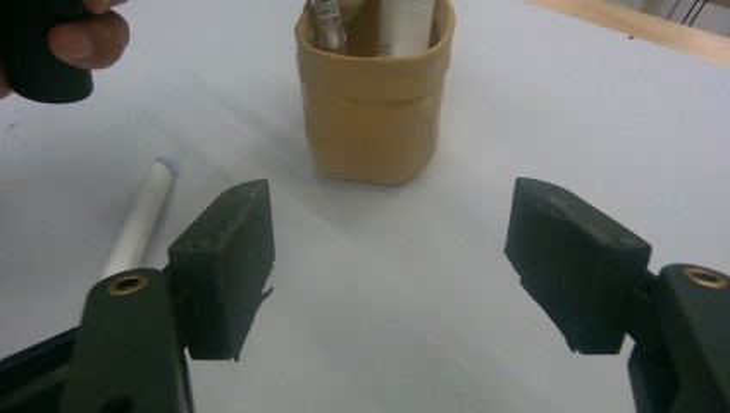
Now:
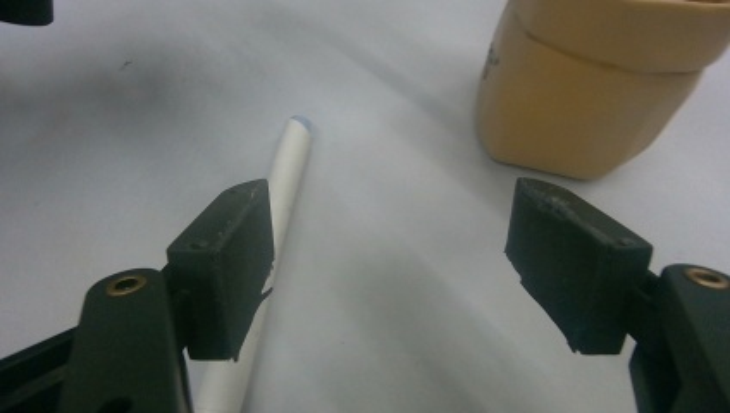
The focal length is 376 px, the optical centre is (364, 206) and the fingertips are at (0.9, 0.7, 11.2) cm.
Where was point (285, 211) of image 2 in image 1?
[144, 235]
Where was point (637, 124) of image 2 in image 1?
[406, 138]
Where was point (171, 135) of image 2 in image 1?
[53, 183]
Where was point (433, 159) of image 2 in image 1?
[277, 182]
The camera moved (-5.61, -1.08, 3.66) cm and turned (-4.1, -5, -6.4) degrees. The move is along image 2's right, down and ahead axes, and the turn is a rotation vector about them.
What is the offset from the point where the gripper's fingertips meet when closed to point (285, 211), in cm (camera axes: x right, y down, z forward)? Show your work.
In image 1: (144, 235)
Lens distortion: small
Without the rotation = (144, 235) rotated by (4.1, 5, 6.4) degrees = (186, 186)
Disparity in x = 186 - 285 = -99 px
Pixels from centre = 186 - 364 = -178 px
Depth = (focal length · move right - pixels from centre · move ahead) / disparity = (376 · (-5.61) - (-178) · 3.66) / (-99) = (-2109.36 - (-651.48)) / (-99) = -1457.88 / (-99) = 14.7 cm
Right of the camera = (x - centre x) · depth / focal length = (285 - 364) · 14.7 / 376 = -3.1 cm
Down from the camera = (y - centre y) · depth / focal length = (211 - 206) · 14.7 / 376 = 0.2 cm
Offset = (right, down, depth) - fingertips = (-3.1, 0.2, 14.7) - (0.9, 0.7, 11.2) = (-4.0, -0.5, 3.5) cm
Is that point where the fingertips would close? no
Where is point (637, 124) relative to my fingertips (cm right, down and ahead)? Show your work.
In image 1: (406, 138)
Lens distortion: small
Without the rotation = (406, 138) rotated by (4.1, 5, 6.4) degrees = (450, 116)
Disparity in x = 450 - 637 = -187 px
Pixels from centre = 450 - 364 = 86 px
Depth = (focal length · move right - pixels from centre · move ahead) / disparity = (376 · (-5.61) - 86 · 3.66) / (-187) = (-2109.36 - 314.76) / (-187) = -2424.12 / (-187) = 13.0 cm
Right of the camera = (x - centre x) · depth / focal length = (637 - 364) · 13.0 / 376 = 9.4 cm
Down from the camera = (y - centre y) · depth / focal length = (124 - 206) · 13.0 / 376 = -2.8 cm
Offset = (right, down, depth) - fingertips = (9.4, -2.8, 13.0) - (0.9, 0.7, 11.2) = (8.5, -3.5, 1.8) cm
Is that point where the fingertips would close? no
